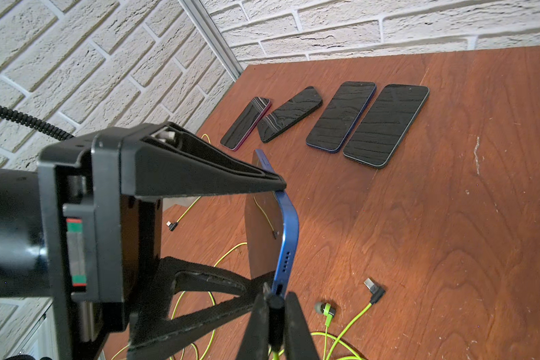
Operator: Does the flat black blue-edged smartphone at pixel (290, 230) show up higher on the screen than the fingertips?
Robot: Yes.
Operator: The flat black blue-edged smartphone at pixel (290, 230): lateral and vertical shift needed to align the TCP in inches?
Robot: Right: 0.2 inches; up: 0.6 inches.
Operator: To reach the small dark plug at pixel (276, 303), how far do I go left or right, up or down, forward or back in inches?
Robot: Left: 0.0 inches; up: 0.5 inches; back: 0.3 inches.
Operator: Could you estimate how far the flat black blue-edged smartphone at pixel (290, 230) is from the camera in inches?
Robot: 4.5 inches.
